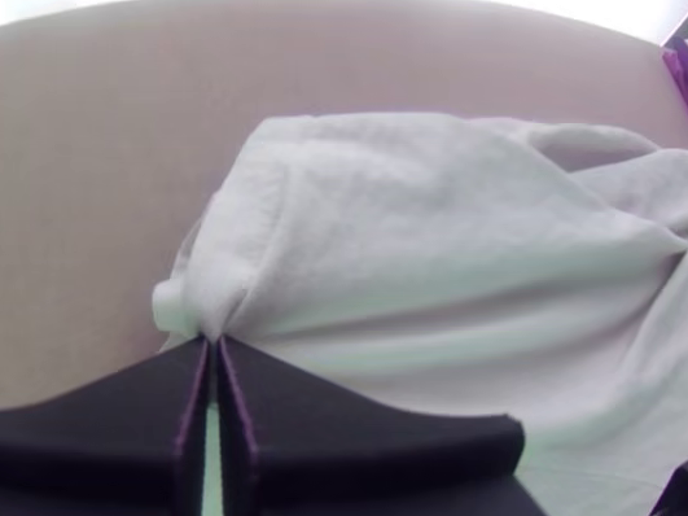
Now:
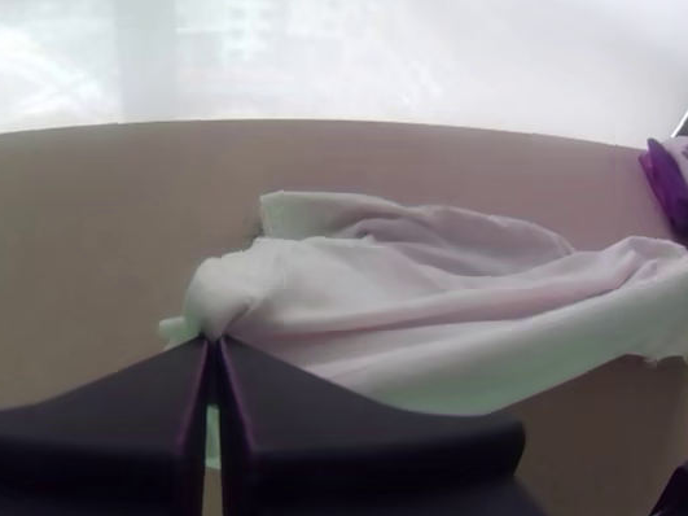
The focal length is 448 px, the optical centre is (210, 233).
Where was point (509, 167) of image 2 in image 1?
[534, 62]
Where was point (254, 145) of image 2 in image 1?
[143, 43]
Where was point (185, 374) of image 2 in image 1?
on the gripper
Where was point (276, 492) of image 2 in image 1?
on the gripper
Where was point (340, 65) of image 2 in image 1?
out of view
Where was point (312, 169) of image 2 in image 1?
[244, 71]
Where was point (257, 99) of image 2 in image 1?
out of view
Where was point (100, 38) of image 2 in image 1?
out of view
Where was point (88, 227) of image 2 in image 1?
out of view
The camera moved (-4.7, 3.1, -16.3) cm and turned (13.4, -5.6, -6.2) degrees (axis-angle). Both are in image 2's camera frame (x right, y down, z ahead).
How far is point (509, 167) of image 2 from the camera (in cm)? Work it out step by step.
Same point in image 1: (534, 62)
Lens distortion: too large to triangulate
Estimated depth: about 42.9 cm
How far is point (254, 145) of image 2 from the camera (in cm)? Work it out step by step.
Same point in image 1: (143, 43)
Lens distortion: too large to triangulate
Estimated depth: about 42.1 cm
